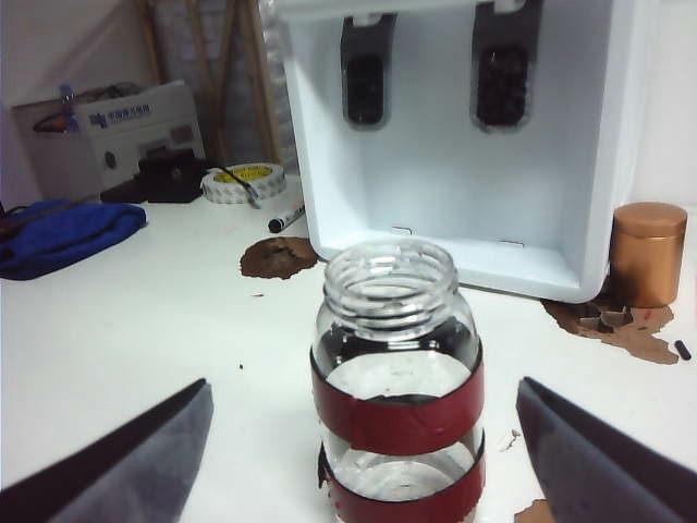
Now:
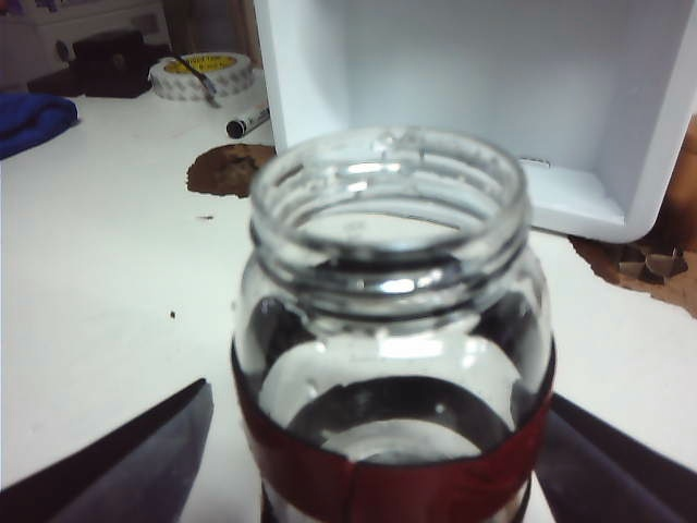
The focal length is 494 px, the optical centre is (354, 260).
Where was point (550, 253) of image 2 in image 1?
[525, 312]
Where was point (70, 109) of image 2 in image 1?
[140, 214]
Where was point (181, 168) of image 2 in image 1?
[234, 258]
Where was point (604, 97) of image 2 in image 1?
[557, 195]
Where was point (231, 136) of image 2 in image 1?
[272, 231]
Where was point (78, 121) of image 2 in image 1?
[147, 223]
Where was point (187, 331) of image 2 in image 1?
[254, 378]
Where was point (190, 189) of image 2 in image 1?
[243, 274]
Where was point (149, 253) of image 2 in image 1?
[218, 323]
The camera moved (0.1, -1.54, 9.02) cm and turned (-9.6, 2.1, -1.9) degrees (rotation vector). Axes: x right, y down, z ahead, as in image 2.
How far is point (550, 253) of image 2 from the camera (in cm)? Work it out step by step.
Same point in image 1: (525, 312)
Lens distortion: small
Without the rotation = (525, 312) rotated by (9.6, -2.1, 1.9) degrees = (504, 234)
Disparity in x = 504 - 550 = -46 px
Pixels from centre = 504 - 354 = 150 px
Depth = (focal length * move right - pixels from centre * move ahead) / disparity = (494 * 0.1 - 150 * 9.02) / (-46) = (49.4 - 1353) / (-46) = -1303.6 / (-46) = 28.3 cm
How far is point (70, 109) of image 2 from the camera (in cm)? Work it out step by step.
Same point in image 1: (140, 214)
Lens distortion: small
Without the rotation = (140, 214) rotated by (9.6, -2.1, 1.9) degrees = (114, 119)
Disparity in x = 114 - 70 = 44 px
Pixels from centre = 114 - 354 = -240 px
Depth = (focal length * move right - pixels from centre * move ahead) / disparity = (494 * 0.1 - (-240) * 9.02) / 44 = (49.4 - (-2164.8)) / 44 = 2214.2 / 44 = 50.3 cm
